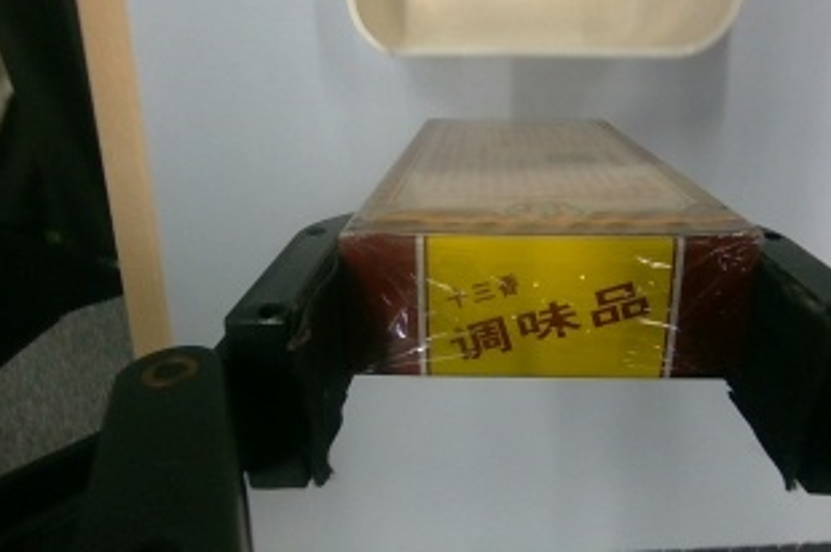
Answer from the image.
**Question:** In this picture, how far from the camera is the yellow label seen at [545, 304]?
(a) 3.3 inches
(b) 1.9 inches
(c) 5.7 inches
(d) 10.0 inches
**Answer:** a

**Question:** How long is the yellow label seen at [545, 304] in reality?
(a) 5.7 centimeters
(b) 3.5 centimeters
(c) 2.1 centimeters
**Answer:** b

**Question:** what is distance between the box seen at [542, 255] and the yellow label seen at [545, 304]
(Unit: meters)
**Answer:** 0.007 meters

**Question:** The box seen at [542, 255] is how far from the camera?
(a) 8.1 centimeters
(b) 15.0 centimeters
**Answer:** a

